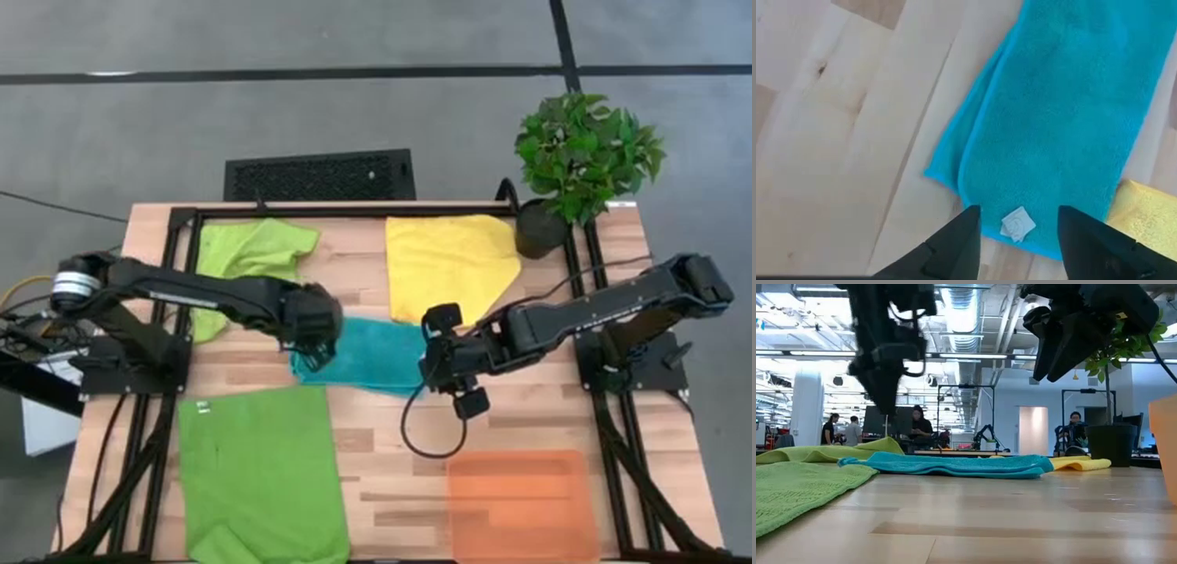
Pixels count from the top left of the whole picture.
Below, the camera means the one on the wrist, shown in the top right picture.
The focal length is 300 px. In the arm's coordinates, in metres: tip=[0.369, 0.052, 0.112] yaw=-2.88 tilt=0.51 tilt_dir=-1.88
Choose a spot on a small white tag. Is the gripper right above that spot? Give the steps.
Small white tag: pixel (1016, 223)
Spot straight below the gripper: (958, 199)
Gap right in the image ~ 0.046 m
Gap up in the image ~ -0.019 m
Image right, in the arm's axes = (cos(yaw), sin(yaw)) = (cos(-2.88), sin(-2.88)) = (-0.966, -0.259)
Image up, in the arm's axes = (-sin(yaw), cos(yaw)) = (0.259, -0.966)
Move = gap right * image right + gap up * image up = 0.046 * (-0.966, -0.259) + (-0.019) * (0.259, -0.966) = (-0.049, 0.006) m
Target = tip + move = (0.369, 0.052) + (-0.049, 0.006) = (0.320, 0.058) m
Length of the move = sqrt((-0.049)**2 + 0.006**2) = 0.049 m
Lined up (within 0.02 m)? 0.049 >= 0.02, so no
